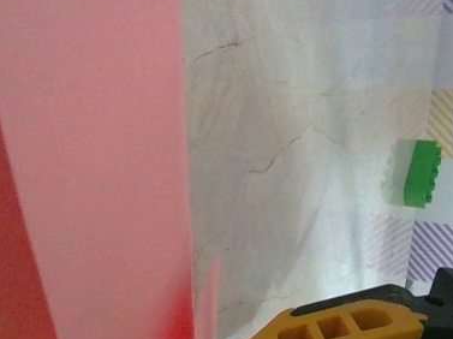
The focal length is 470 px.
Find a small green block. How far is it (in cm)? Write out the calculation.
Location: (427, 158)
Edges: (415, 206), (430, 140)
Size in the image = √((430 - 415)² + (206 - 140)²) = 68 px
Physical size ≈ 7.1 cm
Distance from the camera = focal length · physical size / size in the image = 470 · 7.1 / 68 = 49.1 cm
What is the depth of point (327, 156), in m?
0.249
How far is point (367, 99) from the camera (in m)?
0.297
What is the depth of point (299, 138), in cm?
21.1
